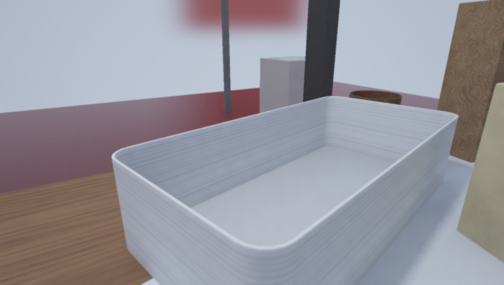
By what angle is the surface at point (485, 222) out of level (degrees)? 90 deg.
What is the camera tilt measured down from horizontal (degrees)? 20 deg.
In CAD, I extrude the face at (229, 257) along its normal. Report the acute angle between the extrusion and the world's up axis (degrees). 90 deg.
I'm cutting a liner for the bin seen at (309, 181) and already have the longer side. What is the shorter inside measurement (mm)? 153 mm.
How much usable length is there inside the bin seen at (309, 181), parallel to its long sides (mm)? 307 mm.
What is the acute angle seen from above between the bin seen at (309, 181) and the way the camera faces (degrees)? 45 deg.
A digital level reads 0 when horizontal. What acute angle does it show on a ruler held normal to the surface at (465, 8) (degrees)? 0 deg.
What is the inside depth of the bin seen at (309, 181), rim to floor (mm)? 74 mm.
